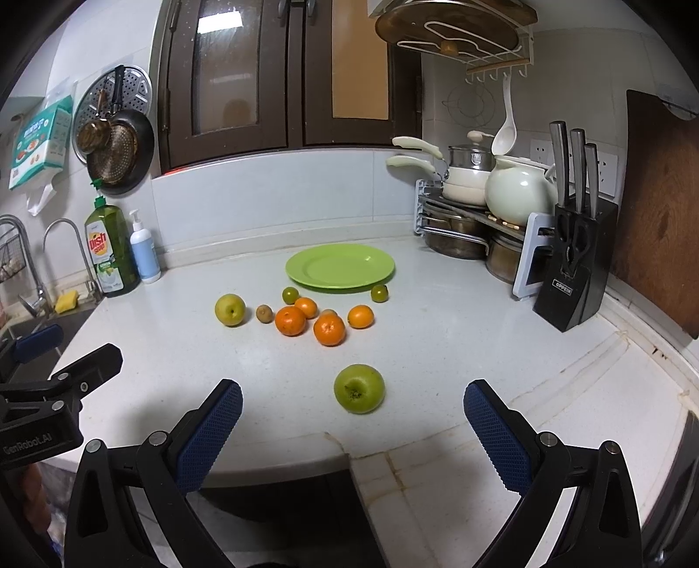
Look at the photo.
the black knife block depth: 32.3 centimetres
estimated depth of the green plate: 56.6 centimetres
closer: the spot at pixel column 241, row 351 or the spot at pixel column 163, row 470: The spot at pixel column 163, row 470
the spot at pixel column 278, row 257 distance from viewpoint: 63.8 centimetres
pale teapot visible: YES
